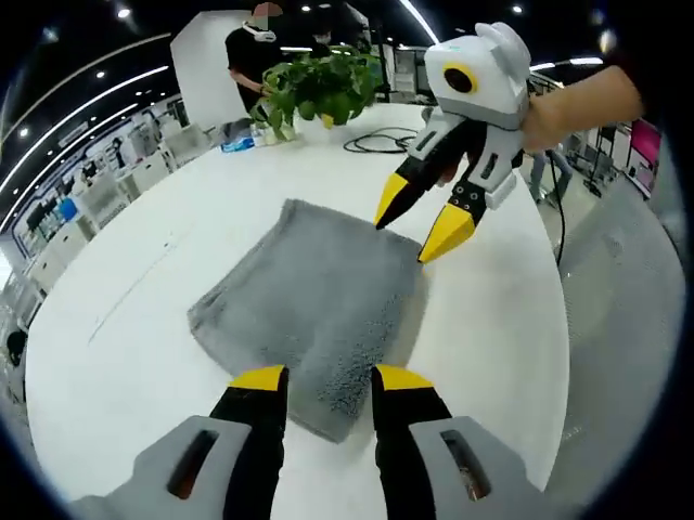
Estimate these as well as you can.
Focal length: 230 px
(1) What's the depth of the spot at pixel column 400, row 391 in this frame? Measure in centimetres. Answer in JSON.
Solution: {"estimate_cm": 8.2}
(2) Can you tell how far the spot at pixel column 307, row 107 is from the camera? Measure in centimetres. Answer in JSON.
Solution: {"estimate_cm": 48.4}
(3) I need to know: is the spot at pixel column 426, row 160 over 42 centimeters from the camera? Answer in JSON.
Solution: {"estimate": false}
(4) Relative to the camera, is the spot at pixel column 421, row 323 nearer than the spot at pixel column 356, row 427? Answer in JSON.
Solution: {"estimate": false}
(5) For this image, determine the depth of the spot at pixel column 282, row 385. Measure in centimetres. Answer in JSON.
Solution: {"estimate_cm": 9.1}
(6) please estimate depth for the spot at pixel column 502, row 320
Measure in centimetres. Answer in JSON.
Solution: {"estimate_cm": 18.0}
